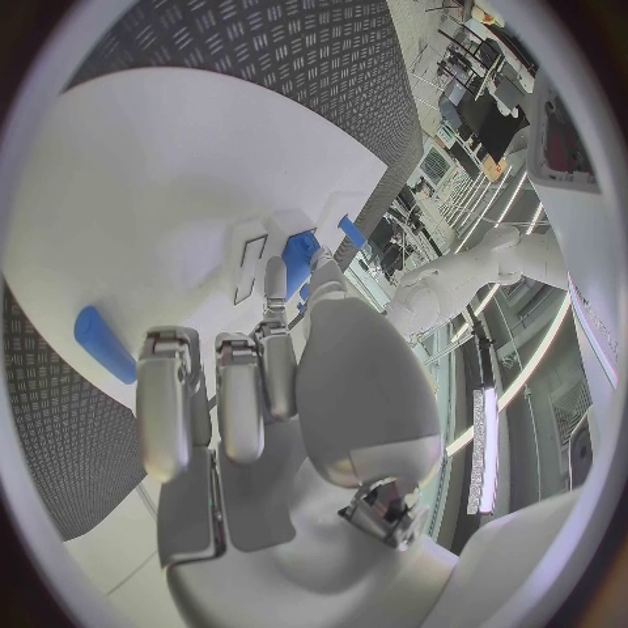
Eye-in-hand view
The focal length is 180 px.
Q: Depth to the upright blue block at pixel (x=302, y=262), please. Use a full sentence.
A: The camera is separated from the upright blue block at pixel (x=302, y=262) by 0.126 meters.
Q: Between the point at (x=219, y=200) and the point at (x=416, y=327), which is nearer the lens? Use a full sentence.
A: Weighing the point at (x=416, y=327) against the point at (x=219, y=200) for camera distance, the nearer is the point at (x=219, y=200).
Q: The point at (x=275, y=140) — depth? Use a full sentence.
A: Looking through the camera, the point at (x=275, y=140) is about 0.078 meters away.
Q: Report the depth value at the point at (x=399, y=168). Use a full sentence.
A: In camera coordinates, the point at (x=399, y=168) has a depth of 0.309 meters.
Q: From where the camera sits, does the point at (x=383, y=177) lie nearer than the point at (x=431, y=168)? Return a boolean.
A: true
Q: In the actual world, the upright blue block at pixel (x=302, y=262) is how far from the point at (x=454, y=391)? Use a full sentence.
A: The actual distance between the upright blue block at pixel (x=302, y=262) and the point at (x=454, y=391) is close to 2.414 meters.
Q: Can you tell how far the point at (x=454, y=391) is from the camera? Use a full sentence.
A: In camera coordinates, the point at (x=454, y=391) has a depth of 1.589 meters.
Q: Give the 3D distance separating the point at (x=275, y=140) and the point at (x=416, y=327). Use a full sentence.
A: Going straight from the point at (x=275, y=140) to the point at (x=416, y=327) covers 0.348 meters.
